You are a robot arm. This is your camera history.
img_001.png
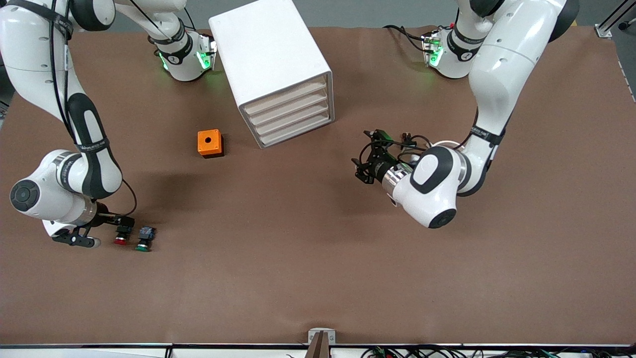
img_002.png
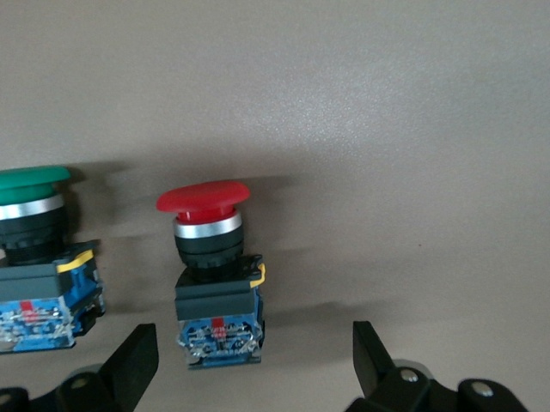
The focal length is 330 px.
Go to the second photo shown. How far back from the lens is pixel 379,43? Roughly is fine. 6in.
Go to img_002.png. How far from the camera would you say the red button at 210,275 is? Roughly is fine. 6in from the camera.
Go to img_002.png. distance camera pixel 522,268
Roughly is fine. About 7in.
